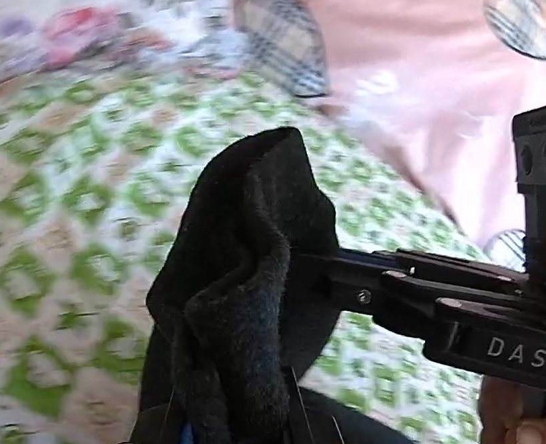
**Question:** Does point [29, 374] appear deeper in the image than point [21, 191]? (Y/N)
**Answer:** N

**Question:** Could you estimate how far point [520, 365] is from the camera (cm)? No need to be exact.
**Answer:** 10

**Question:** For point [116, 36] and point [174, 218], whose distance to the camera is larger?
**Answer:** point [116, 36]

